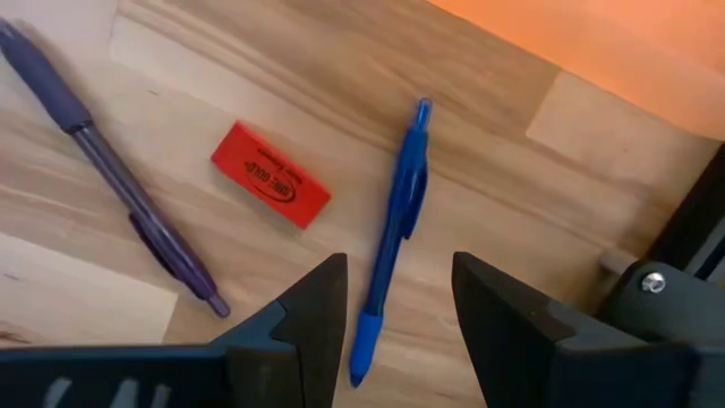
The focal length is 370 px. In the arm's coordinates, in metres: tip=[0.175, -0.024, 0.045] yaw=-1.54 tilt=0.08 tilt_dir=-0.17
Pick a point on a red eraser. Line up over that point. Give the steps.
Red eraser: pixel (245, 158)
Where the gripper would land: (391, 212)
Gap right in the image ~ -0.061 m
Gap up in the image ~ 0.025 m
Image right, in the arm's axes = (cos(yaw), sin(yaw)) = (cos(-1.54), sin(-1.54)) = (0.031, -1.000)
Image up, in the arm's axes = (-sin(yaw), cos(yaw)) = (1.000, 0.031)
Move = gap right * image right + gap up * image up = -0.061 * (0.031, -1.000) + 0.025 * (1.000, 0.031) = (0.023, 0.062) m
New position = tip + move = (0.175, -0.024) + (0.023, 0.062) = (0.198, 0.038) m
Length of the move = sqrt(0.023**2 + 0.062**2) = 0.066 m
Already lined up (within 0.02 m)? 0.066 >= 0.02, so no
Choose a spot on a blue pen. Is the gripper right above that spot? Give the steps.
Blue pen: pixel (411, 169)
Where the gripper would land: (391, 212)
Gap right in the image ~ 0.009 m
Gap up in the image ~ 0.020 m
Image right, in the arm's axes = (cos(yaw), sin(yaw)) = (cos(-1.54), sin(-1.54)) = (0.031, -1.000)
Image up, in the arm's axes = (-sin(yaw), cos(yaw)) = (1.000, 0.031)
Move = gap right * image right + gap up * image up = 0.009 * (0.031, -1.000) + 0.020 * (1.000, 0.031) = (0.020, -0.008) m
New position = tip + move = (0.175, -0.024) + (0.020, -0.008) = (0.195, -0.032) m
Length of the move = sqrt(0.020**2 + (-0.008)**2) = 0.022 m
Lined up (within 0.02 m)? 0.022 >= 0.02, so no
